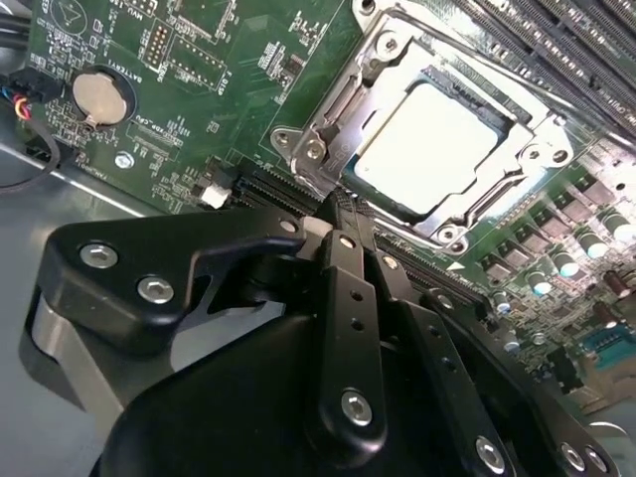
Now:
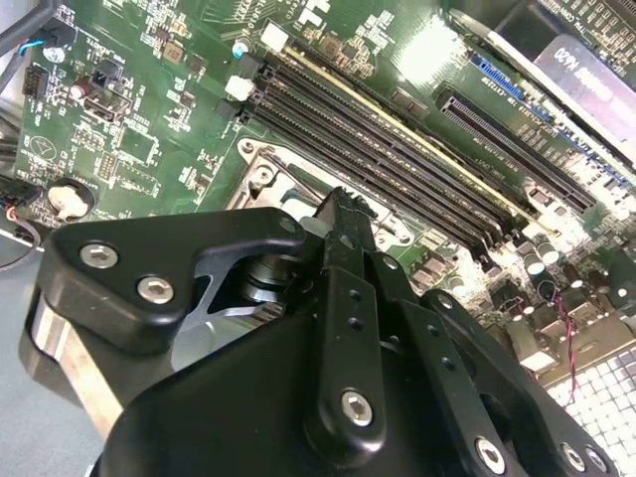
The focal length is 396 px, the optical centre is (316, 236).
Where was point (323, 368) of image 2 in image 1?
on the gripper
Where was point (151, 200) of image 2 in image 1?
[215, 99]
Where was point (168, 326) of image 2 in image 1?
on the gripper
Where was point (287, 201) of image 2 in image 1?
[415, 89]
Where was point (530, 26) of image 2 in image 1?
out of view
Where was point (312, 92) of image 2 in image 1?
out of view
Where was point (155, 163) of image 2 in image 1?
[227, 37]
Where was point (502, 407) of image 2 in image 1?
on the gripper
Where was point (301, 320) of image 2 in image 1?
on the gripper
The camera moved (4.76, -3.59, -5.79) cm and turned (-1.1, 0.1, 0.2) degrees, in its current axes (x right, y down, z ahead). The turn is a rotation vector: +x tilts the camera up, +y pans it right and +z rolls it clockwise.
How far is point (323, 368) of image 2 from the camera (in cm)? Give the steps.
Match in image 1: it moves with the camera, so can't triangulate
Estimated depth ≈ 6.8 cm
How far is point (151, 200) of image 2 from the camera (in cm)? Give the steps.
Match in image 1: (215, 99)
Lens distortion: small
Without the rotation = (215, 99) rotated by (1.1, -0.1, -0.2) degrees = (213, 91)
Parallax in y = 91 - 200 = -109 px
Pixels from centre = 91 - 236 = -145 px
Depth = (focal length × move down - pixels from centre × move ahead) / parallax = (396 × (-3.59) - (-145) × (-5.79)) / (-109) = (-1421.64 - 839.55) / (-109) = -2261.19 / (-109) = 20.7 cm
